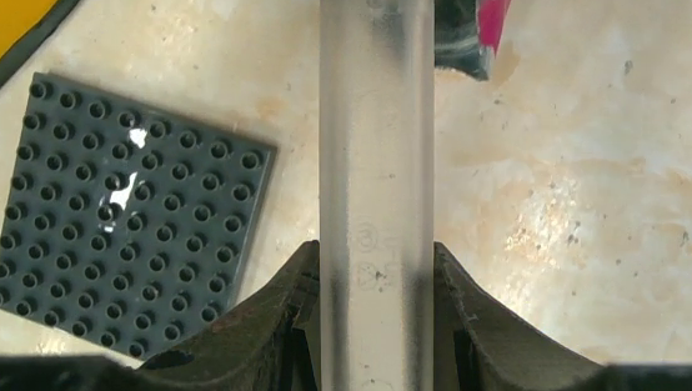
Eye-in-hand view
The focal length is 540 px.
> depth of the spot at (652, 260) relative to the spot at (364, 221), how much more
12.9cm
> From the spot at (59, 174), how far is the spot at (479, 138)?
21.0cm
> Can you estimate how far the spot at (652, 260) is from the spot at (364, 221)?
19.2cm
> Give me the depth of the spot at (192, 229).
27.4cm
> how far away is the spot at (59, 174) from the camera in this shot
28.3cm
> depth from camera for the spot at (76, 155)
28.0cm
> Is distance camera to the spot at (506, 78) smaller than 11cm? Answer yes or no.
No
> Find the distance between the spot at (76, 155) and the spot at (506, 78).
21.4cm
